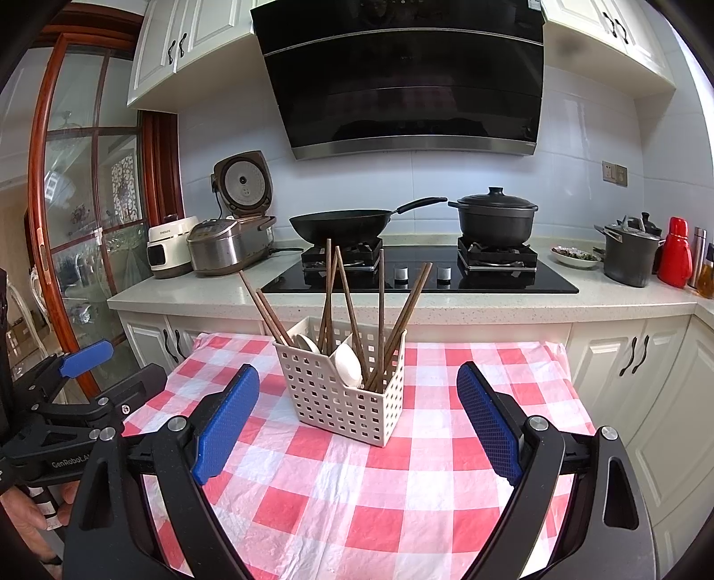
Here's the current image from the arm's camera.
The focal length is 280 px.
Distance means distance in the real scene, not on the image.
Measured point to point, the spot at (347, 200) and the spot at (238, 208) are 0.473 meters apart.
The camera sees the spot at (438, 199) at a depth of 0.839 meters.
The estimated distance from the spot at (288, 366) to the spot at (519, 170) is 1.067 meters.
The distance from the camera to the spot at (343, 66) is 0.638 meters.
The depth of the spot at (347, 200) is 1.056 meters.
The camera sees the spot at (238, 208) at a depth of 1.069 meters.
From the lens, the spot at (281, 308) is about 0.583 meters away.
